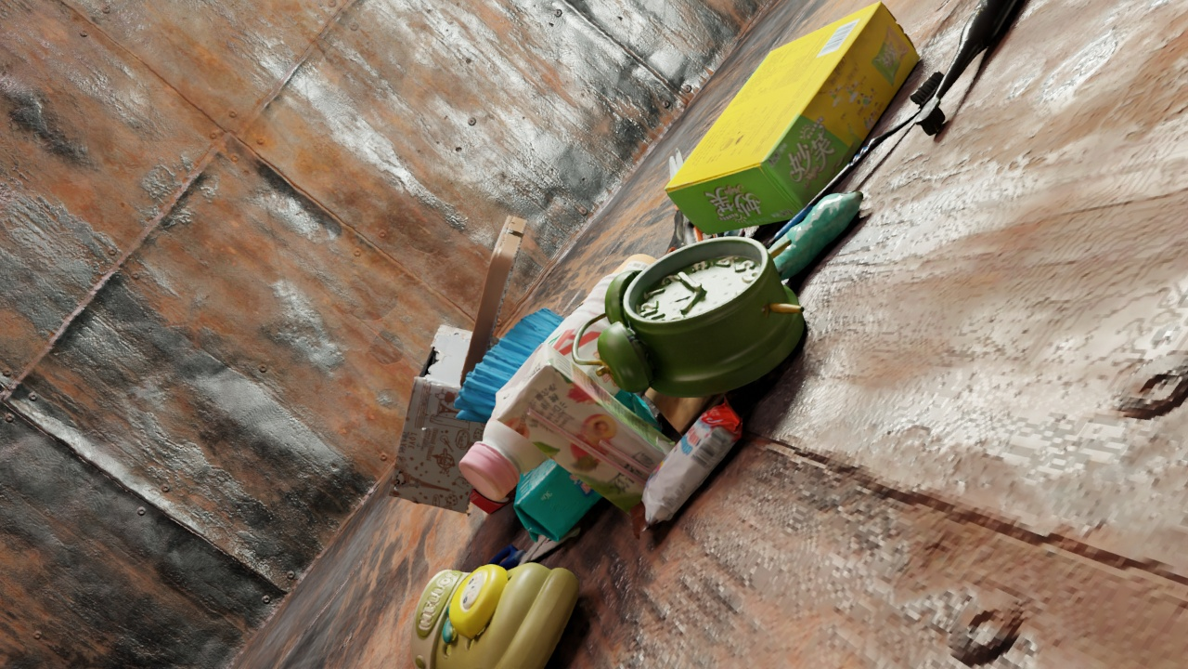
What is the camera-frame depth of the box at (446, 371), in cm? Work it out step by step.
Edge pixels: (508, 215), (448, 509)
Actual size parallel to the image plane ≈ 29.4 cm
Size in the image = √((508 - 448)² + (509 - 215)²) = 300 px
Focal length ≈ 850 px
Distance = focal length · actual size / size in the image = 850 · 29.4 / 300 = 83.3 cm
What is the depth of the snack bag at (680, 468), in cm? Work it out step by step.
Edge pixels: (737, 413), (636, 535)
Actual size parallel to the image plane ≈ 9.6 cm
Size in the image = √((737 - 636)² + (535 - 413)²) = 158 px
Distance = focal length · actual size / size in the image = 850 · 9.6 / 158 = 51.6 cm
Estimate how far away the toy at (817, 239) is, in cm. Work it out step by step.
Edge pixels: (776, 268), (860, 192)
Actual size parallel to the image plane ≈ 8.5 cm
Size in the image = √((860 - 776)² + (268 - 192)²) = 113 px
Distance = focal length · actual size / size in the image = 850 · 8.5 / 113 = 63.9 cm
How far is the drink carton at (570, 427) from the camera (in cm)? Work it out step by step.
Edge pixels: (512, 377), (648, 478)
Actual size parallel to the image plane ≈ 11.2 cm
Size in the image = √((648 - 512)² + (478 - 377)²) = 169 px
Distance = focal length · actual size / size in the image = 850 · 11.2 / 169 = 56.3 cm
